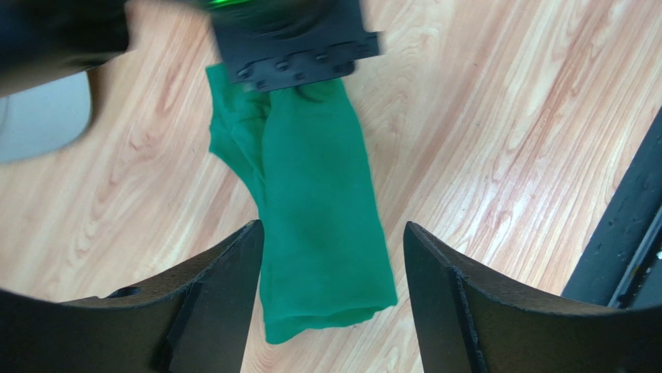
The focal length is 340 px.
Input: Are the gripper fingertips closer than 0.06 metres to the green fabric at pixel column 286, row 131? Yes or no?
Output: no
